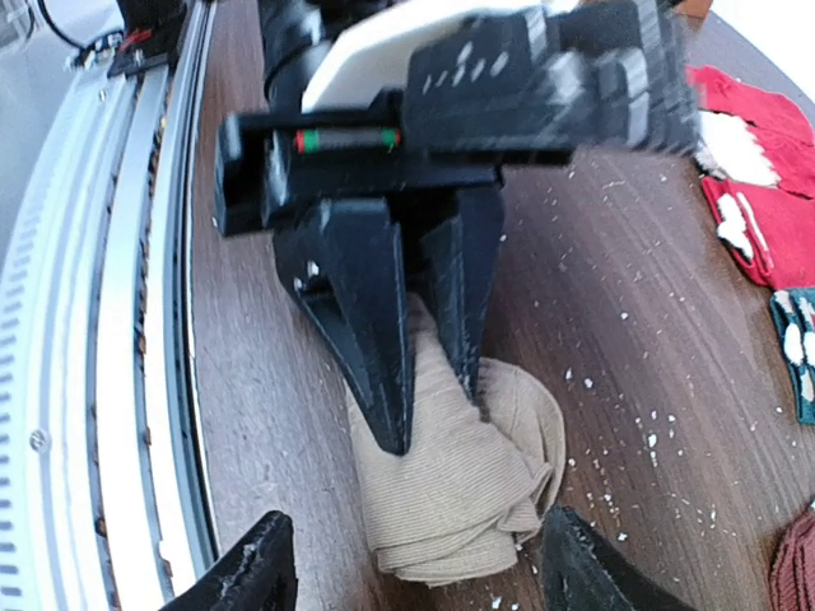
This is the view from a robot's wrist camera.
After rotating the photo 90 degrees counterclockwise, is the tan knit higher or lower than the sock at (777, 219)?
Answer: Lower.
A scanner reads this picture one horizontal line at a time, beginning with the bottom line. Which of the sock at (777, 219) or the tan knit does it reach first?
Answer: The tan knit.
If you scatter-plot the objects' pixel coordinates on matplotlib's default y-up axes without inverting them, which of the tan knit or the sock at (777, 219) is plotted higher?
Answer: The tan knit.
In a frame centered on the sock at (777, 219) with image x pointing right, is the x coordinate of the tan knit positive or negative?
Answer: Negative.
